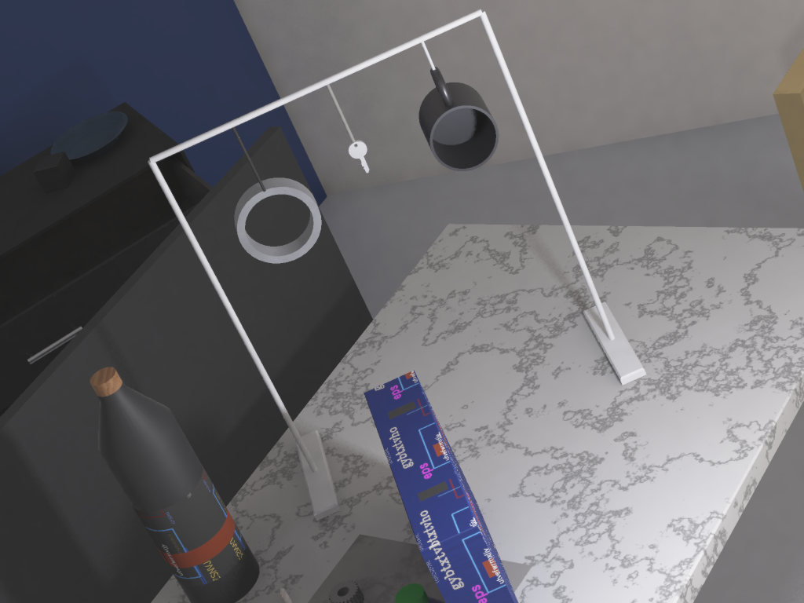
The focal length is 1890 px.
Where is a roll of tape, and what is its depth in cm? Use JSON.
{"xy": [286, 250], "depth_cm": 209.8}
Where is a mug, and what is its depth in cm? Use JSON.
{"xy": [458, 125], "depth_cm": 208.9}
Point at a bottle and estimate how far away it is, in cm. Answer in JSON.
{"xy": [172, 494], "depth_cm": 202.6}
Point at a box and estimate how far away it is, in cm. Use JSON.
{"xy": [437, 496], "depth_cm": 180.7}
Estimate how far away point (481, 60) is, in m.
4.350
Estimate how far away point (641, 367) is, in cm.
215.9
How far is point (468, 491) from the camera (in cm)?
196.0
